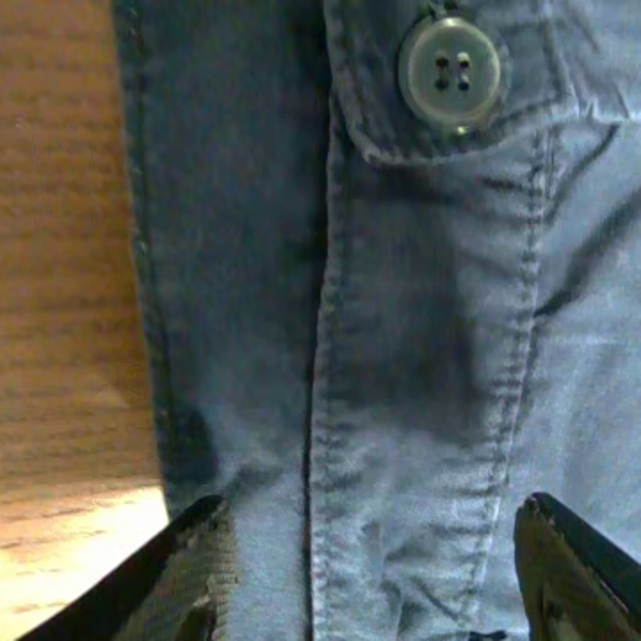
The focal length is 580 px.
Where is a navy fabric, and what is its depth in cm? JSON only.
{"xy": [604, 314], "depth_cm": 11.5}
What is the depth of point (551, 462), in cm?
12.1
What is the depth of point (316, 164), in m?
0.095
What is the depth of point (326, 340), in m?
0.103
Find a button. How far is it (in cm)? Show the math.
Pixel: (449, 70)
Opposite edges: (403, 48), (499, 96)
Apparent size = √((499 − 403)² + (96 − 48)²) = 107 px
True size ≈ 1.8 cm
Depth = focal length × true size / apparent size = 580 × 1.8 / 107 = 9.8 cm
